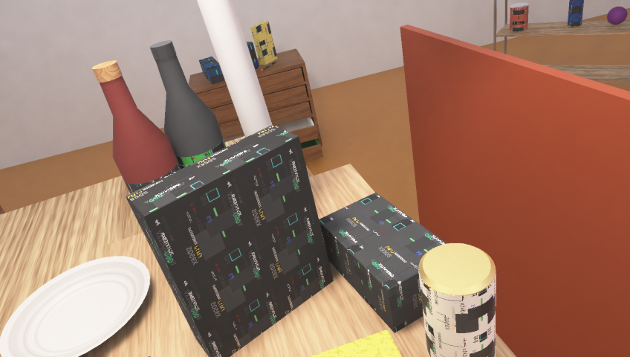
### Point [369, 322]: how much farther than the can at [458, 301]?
13.9 centimeters

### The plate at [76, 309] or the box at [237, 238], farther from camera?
the plate

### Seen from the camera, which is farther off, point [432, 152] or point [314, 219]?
point [432, 152]

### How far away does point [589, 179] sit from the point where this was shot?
66.8 centimeters

